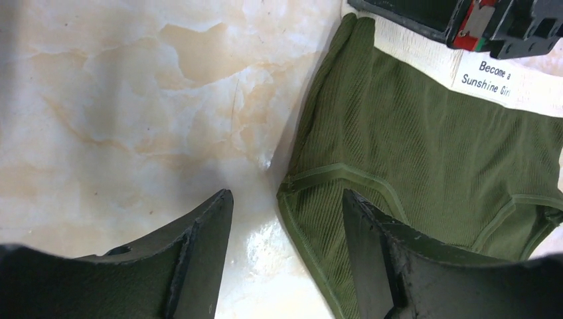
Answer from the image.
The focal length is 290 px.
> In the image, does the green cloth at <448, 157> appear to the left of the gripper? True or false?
False.
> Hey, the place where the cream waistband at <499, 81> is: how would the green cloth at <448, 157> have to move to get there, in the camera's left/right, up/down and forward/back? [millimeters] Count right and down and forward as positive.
(48, -63, 8)
